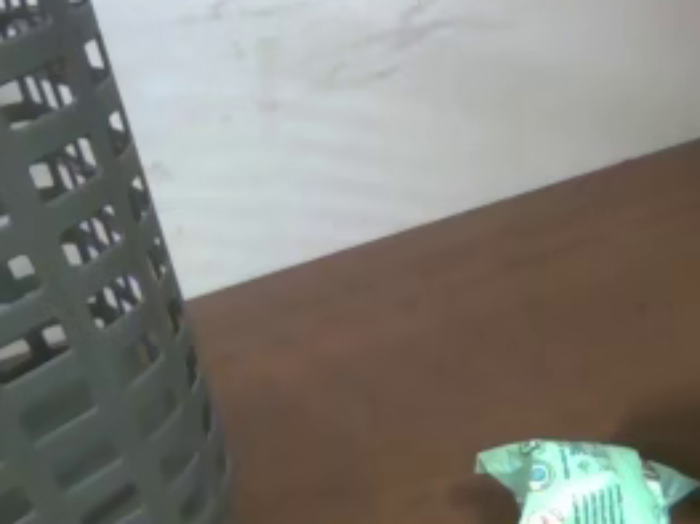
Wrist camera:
Input: How far does point (x=145, y=62) lie from the point of view of this shot in millimetres? Return JSON.
Output: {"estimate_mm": 565}
Input: Give the depth of point (x=632, y=198) relative to the camera. Report lengths in millimetres. Return JSON.
Output: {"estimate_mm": 574}
Input: Calculate the distance from point (x=632, y=198) to point (x=145, y=62). Report lengths in millimetres. Return JSON.
Output: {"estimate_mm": 330}
Input: Tell me the distance from the viewpoint to point (x=456, y=498). Report lengths in millimetres. Return JSON.
Output: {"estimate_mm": 362}
